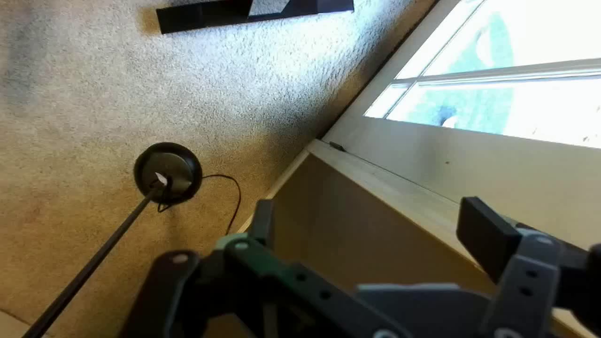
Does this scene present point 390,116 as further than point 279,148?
No

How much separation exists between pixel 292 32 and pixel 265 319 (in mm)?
1064

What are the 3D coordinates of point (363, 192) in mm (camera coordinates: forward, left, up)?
(727, -130, -46)

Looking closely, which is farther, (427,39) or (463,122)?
(427,39)

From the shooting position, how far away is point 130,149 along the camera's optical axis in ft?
3.372

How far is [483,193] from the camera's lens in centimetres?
47.3

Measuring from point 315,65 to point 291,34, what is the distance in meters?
0.119

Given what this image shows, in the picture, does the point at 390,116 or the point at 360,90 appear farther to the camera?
the point at 360,90

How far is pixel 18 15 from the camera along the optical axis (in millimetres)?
894

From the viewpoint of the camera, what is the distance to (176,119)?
1036 mm

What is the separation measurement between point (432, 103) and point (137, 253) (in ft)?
3.291

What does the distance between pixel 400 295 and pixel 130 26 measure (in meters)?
1.085

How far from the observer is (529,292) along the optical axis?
0.085 meters

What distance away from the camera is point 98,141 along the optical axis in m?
1.002

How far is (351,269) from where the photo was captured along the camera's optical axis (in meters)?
0.590

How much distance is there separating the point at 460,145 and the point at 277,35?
2.243 feet

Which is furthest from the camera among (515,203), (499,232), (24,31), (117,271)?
(117,271)

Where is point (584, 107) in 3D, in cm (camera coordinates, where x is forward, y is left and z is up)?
(50.8, -41.6, 9.3)

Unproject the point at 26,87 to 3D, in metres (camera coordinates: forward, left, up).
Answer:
(0.932, 0.745, 0.225)

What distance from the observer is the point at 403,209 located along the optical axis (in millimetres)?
585

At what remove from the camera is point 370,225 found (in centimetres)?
63.3

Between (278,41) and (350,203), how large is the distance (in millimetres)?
584

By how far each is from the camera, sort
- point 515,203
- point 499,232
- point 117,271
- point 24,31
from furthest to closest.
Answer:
point 117,271 → point 24,31 → point 515,203 → point 499,232
